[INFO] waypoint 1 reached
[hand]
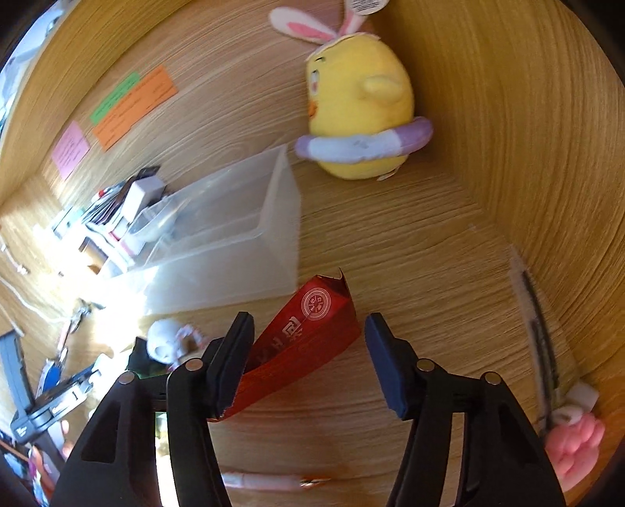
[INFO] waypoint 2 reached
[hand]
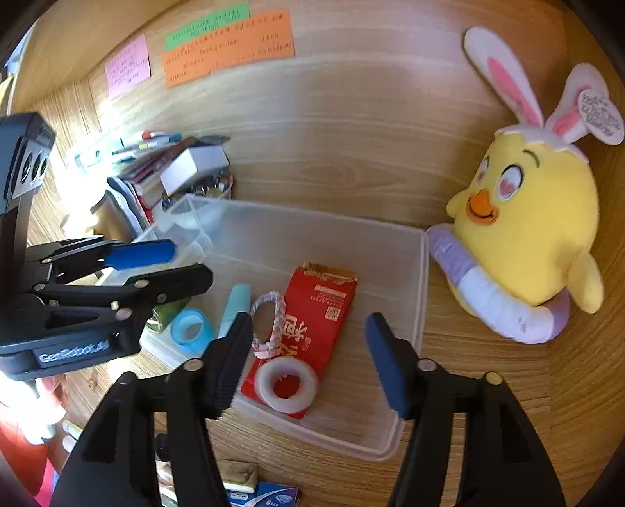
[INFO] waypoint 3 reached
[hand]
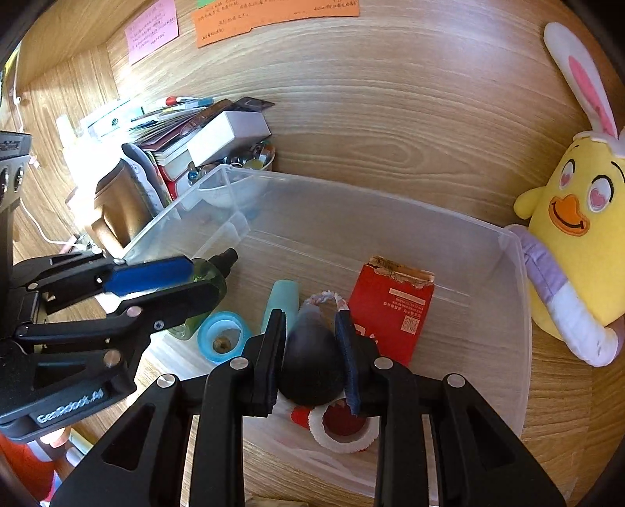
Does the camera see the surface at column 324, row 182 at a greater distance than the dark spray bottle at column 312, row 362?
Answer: Yes.
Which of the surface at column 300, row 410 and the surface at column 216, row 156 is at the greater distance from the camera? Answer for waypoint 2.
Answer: The surface at column 216, row 156.
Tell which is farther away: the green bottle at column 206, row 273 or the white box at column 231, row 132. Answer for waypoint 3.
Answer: The white box.
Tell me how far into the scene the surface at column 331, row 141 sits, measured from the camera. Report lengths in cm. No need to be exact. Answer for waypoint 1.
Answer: 20 cm.
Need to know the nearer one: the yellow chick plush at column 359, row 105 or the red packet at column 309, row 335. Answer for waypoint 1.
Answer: The red packet.
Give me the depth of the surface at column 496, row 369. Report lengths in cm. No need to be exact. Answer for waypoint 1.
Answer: 10 cm.
